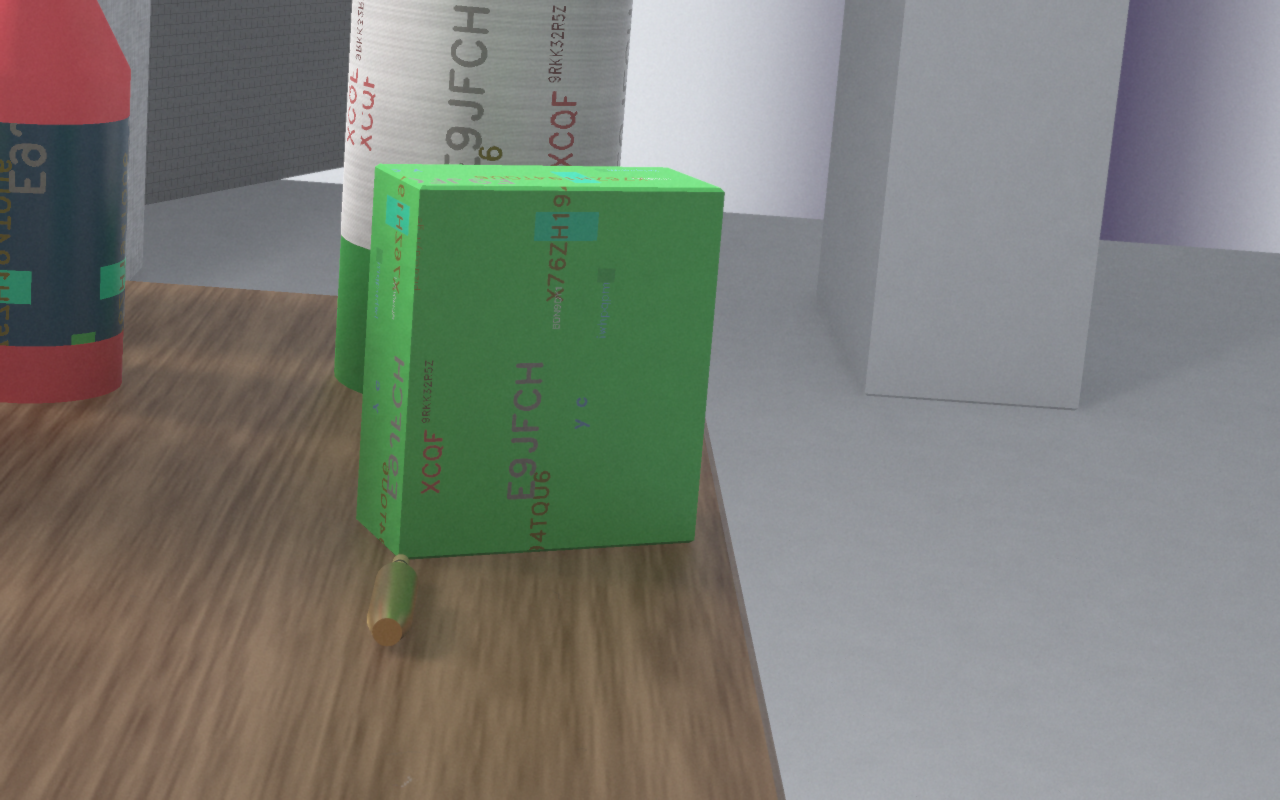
- depth reading for the box at (536, 357) (mm): 522
- straight-line distance the box at (536, 357) to the plug at (393, 601) (mm): 76
- depth reading for point (498, 523) (mm): 528
- distance camera to the plug at (393, 601) (mm): 468
- more remote of point (18, 286) and point (865, 506): point (865, 506)
